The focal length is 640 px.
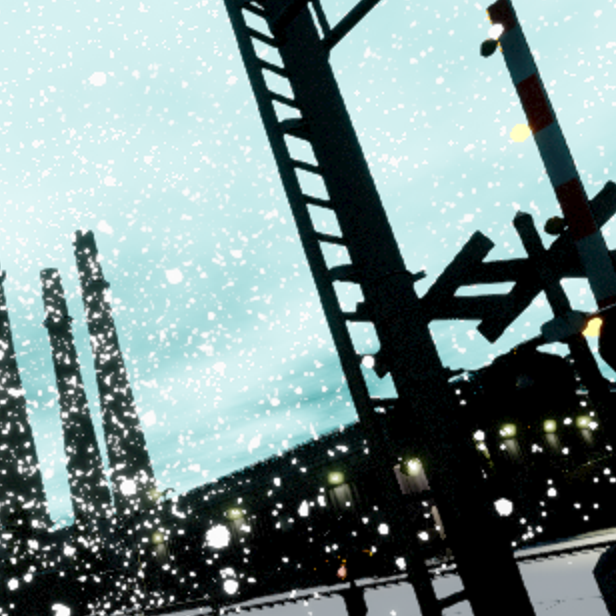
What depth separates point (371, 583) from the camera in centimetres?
3032

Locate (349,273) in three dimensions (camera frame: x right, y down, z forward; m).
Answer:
(0.35, -0.32, 6.73)

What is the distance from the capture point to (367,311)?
7.59 meters

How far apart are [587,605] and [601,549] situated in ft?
41.3

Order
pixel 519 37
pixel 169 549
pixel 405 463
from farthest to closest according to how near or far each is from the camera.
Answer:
1. pixel 169 549
2. pixel 405 463
3. pixel 519 37

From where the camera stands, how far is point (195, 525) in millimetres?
44033

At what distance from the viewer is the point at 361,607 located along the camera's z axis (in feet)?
32.5

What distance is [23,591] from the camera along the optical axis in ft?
66.2

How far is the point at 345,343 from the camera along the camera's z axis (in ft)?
21.3

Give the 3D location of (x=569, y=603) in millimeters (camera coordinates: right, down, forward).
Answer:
(5320, 6259, 14093)

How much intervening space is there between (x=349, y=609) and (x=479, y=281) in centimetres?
547

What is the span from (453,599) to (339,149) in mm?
4556

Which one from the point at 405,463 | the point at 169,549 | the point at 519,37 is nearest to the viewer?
the point at 519,37

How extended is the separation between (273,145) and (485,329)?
10.5 ft

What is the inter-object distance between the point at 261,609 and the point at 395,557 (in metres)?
7.69

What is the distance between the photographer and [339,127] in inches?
281

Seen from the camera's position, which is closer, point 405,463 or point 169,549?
point 405,463

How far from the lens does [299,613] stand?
2703 cm

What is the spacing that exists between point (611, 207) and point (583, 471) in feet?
108

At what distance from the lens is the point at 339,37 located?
7.92 m

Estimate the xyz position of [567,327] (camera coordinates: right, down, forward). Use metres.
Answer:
(2.50, 0.24, 7.00)
